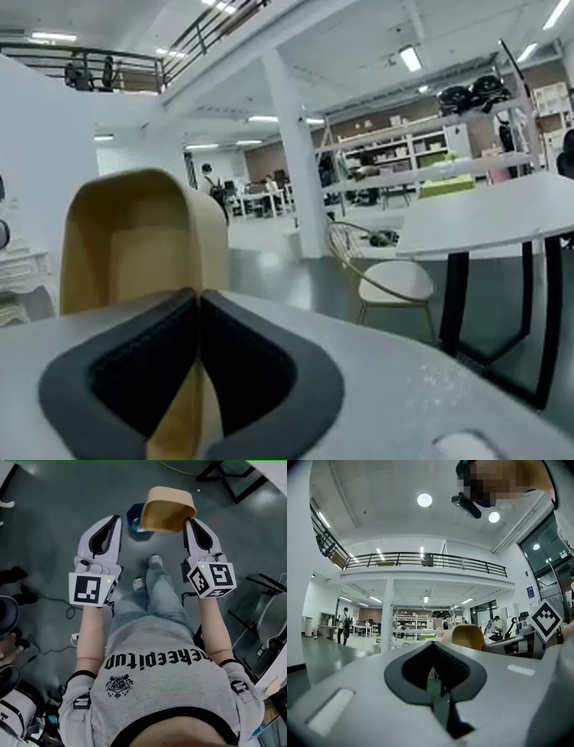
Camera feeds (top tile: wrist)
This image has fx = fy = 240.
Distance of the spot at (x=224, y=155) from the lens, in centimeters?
712.2 cm from the camera.

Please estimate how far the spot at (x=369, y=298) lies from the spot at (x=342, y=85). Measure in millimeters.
I get 4494 mm.

